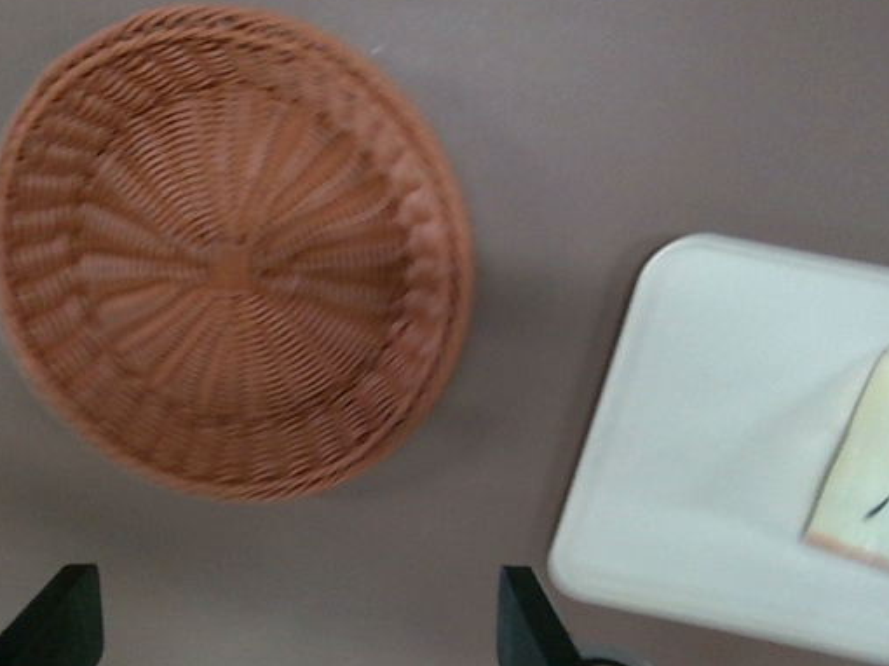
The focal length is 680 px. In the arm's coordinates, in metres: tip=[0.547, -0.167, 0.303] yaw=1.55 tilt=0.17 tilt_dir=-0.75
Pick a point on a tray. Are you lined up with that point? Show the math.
Tray: pixel (699, 438)
Spot straight below the gripper: (383, 313)
Error right in the image ≈ 0.212 m
Error up in the image ≈ -0.086 m
Image right, in the arm's axes = (cos(yaw), sin(yaw)) = (cos(1.55), sin(1.55)) = (0.021, 1.000)
Image up, in the arm's axes = (-sin(yaw), cos(yaw)) = (-1.000, 0.021)
Move = error right · image right + error up · image up = 0.212 · (0.021, 1.000) + (-0.086) · (-1.000, 0.021) = (0.090, 0.210) m
Target = tip + move = (0.547, -0.167) + (0.090, 0.210) = (0.637, 0.043) m
Length of the move = √(0.090² + 0.210²) = 0.228 m
Lined up (within 0.02 m)? 0.228 ≥ 0.02, so no
